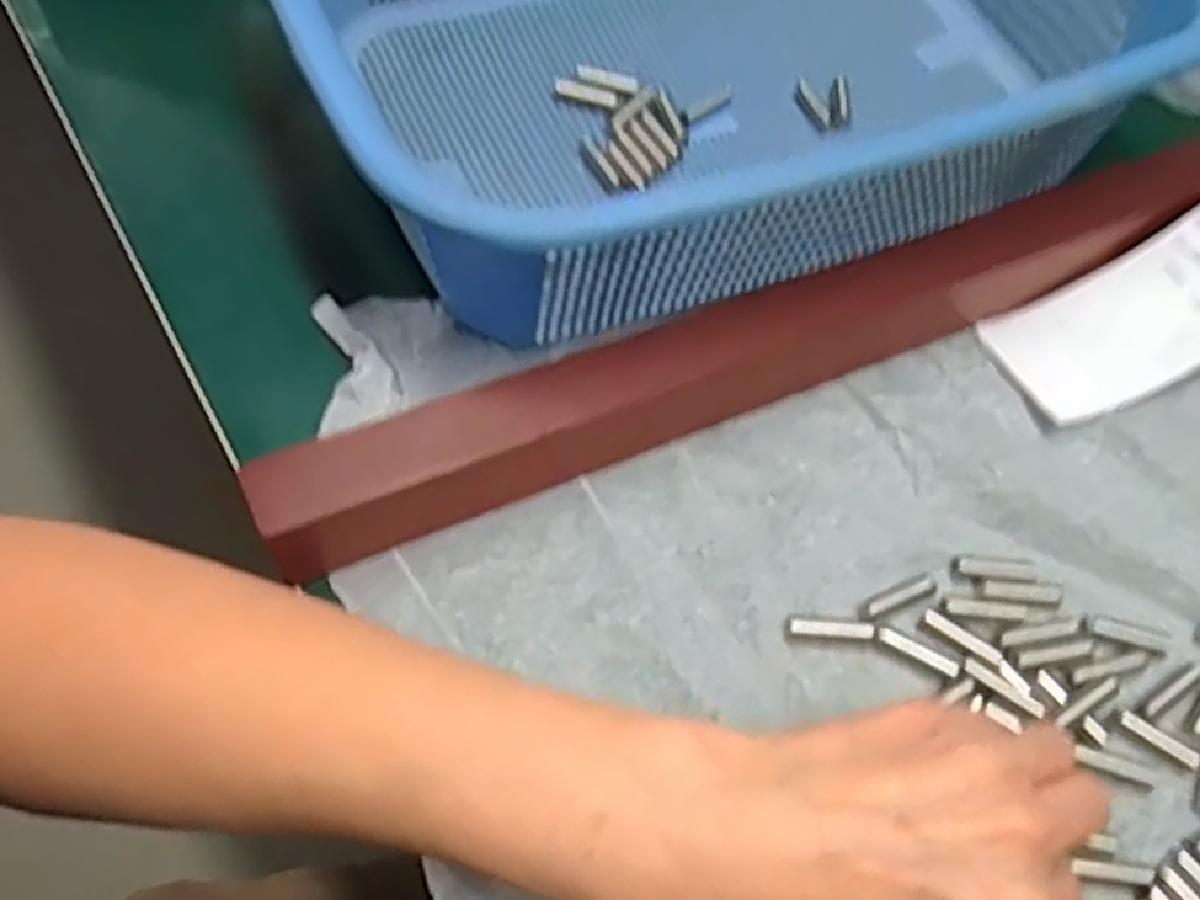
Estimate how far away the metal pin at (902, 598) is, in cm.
32.8
